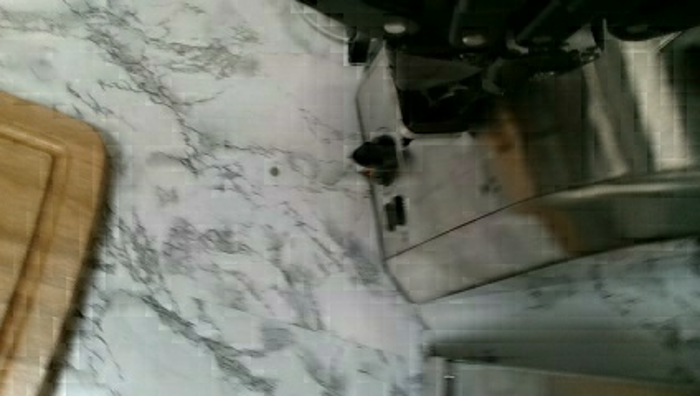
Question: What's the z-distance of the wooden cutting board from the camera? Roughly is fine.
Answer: 27 cm

